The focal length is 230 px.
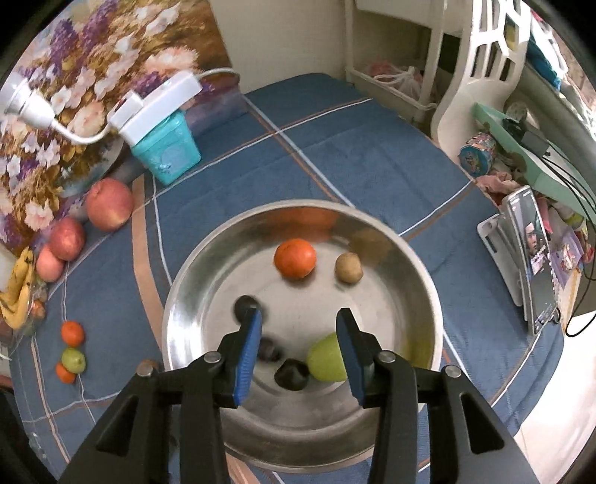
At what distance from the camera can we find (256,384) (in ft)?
0.582

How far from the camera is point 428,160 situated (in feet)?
0.834

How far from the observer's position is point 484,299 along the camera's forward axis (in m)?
0.178

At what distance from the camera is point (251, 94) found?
36.0 centimetres

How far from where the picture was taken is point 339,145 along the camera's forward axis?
27.4 cm

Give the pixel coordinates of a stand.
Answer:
(502, 258)

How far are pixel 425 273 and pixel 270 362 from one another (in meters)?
0.152

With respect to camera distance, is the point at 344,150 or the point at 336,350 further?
the point at 344,150

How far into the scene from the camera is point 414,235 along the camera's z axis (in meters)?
0.215

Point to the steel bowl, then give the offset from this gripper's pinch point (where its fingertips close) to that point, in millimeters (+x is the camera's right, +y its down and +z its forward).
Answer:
(421, 282), offset (100, -14, 37)

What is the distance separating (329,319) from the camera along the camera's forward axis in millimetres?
195

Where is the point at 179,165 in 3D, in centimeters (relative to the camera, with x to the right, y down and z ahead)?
(-16.3, -12.5, 27.0)

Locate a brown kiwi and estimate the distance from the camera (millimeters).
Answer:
[348,267], 190 millimeters

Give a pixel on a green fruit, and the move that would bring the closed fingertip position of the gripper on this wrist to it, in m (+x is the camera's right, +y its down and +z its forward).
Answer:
(326,359), offset (0.020, 0.038, 0.022)

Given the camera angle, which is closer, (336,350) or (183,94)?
(336,350)

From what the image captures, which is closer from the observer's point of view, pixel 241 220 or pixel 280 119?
pixel 241 220

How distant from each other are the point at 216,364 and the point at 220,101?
0.371 meters

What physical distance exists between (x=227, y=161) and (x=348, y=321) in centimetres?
26.6

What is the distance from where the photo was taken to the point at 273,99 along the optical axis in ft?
1.113

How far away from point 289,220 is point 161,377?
0.171 m

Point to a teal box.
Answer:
(167, 148)

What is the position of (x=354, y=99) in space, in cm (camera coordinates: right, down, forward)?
(9.9, -27.1, 32.3)
